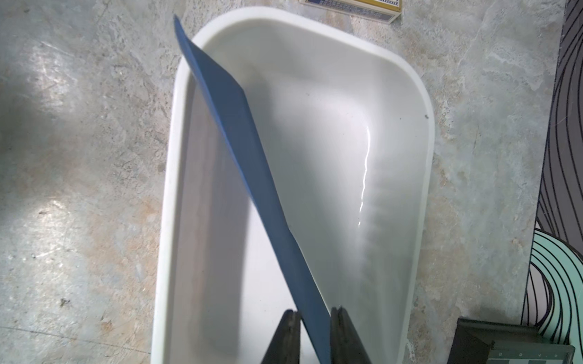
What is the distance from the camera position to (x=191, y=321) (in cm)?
19.1

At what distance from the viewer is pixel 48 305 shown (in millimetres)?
167

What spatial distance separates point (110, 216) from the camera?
0.559 ft

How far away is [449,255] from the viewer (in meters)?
0.261

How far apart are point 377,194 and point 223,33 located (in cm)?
17.3

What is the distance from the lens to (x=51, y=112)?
0.514 ft

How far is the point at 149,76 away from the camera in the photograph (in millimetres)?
167

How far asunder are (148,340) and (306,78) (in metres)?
0.228

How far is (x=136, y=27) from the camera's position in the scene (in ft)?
0.535

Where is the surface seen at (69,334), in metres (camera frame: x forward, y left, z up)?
(0.172, 0.152, -0.099)

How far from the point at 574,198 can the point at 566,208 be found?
1.4 centimetres

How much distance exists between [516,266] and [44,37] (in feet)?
1.705

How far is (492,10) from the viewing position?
0.246 metres

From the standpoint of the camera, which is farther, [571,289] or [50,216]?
[571,289]

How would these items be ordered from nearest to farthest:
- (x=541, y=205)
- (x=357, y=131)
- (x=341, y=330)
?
1. (x=341, y=330)
2. (x=357, y=131)
3. (x=541, y=205)

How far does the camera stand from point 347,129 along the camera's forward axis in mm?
209

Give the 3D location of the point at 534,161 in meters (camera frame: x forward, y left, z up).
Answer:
(0.289, -0.331, 0.026)

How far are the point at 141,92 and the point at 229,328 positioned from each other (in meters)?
0.181

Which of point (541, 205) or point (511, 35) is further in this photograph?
point (541, 205)

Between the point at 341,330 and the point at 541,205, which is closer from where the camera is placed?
the point at 341,330

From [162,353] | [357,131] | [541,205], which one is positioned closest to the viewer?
[162,353]

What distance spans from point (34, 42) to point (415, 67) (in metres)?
0.284

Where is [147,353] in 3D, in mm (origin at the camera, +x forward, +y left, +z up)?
(186, 110, -124)
